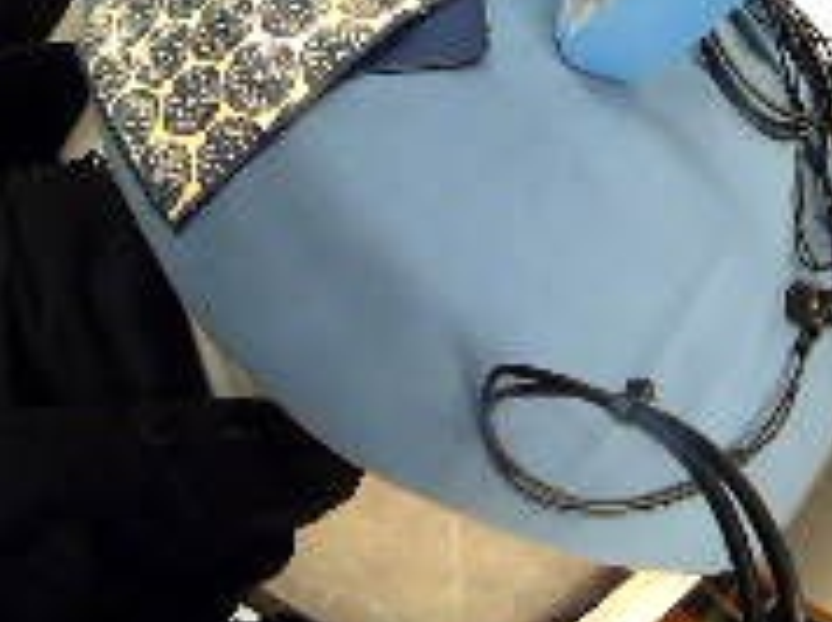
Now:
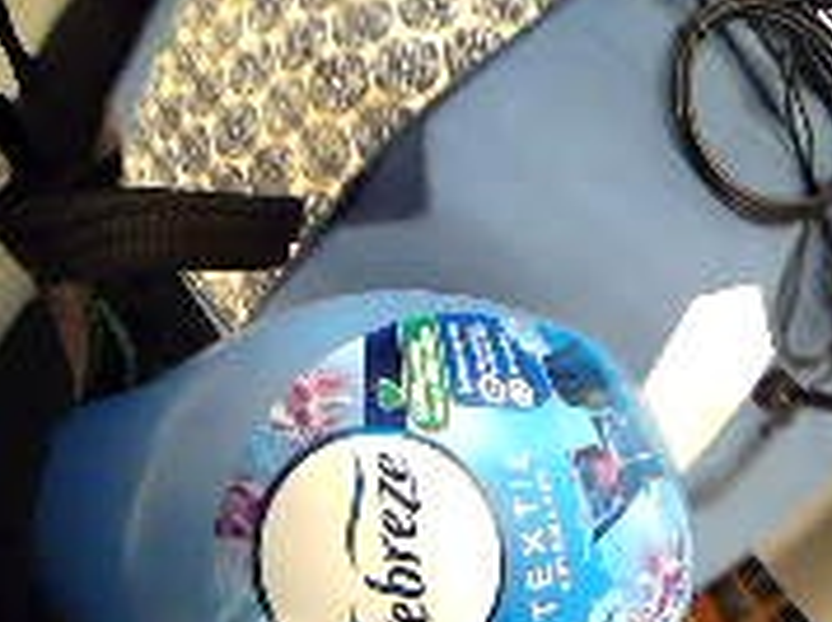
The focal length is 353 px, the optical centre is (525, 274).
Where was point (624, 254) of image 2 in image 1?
[672, 135]
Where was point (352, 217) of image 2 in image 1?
[392, 59]
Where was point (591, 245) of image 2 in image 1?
[645, 121]
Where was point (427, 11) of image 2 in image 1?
out of view
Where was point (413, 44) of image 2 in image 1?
out of view
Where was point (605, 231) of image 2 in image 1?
[655, 112]
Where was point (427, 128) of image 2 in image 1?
out of view
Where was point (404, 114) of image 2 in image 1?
out of view
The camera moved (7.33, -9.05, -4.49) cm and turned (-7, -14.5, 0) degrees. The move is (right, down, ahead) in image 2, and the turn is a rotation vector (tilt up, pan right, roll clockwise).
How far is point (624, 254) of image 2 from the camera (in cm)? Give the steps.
Same point in image 1: (672, 135)
Lens distortion: too large to triangulate
Depth ≈ 19.5 cm
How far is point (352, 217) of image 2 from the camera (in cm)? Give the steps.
Same point in image 1: (392, 59)
Lens distortion: too large to triangulate
Depth ≈ 19.2 cm
